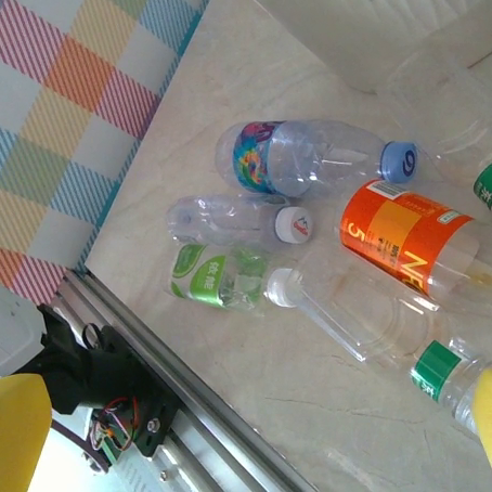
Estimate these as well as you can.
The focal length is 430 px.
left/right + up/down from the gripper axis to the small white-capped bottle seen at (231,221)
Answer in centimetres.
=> 2.4 centimetres to the left; 10.0 centimetres down
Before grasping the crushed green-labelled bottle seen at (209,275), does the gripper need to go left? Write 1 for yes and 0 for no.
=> 1
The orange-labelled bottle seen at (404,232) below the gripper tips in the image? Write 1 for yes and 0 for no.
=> 0
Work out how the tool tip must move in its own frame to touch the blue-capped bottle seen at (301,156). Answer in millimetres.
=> 40 millimetres to the right; 31 millimetres down; 295 millimetres forward
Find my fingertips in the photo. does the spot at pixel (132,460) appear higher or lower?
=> lower
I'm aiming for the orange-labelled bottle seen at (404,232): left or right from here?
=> right
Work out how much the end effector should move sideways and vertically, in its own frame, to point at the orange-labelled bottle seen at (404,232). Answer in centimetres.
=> 9.4 centimetres to the right; 4.7 centimetres down
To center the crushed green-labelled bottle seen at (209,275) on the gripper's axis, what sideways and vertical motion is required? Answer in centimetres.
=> 4.3 centimetres to the left; 13.6 centimetres down
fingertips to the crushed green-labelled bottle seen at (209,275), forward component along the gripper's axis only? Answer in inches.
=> about 10.5 inches
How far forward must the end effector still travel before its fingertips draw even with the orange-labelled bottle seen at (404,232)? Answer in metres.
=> about 0.176 metres
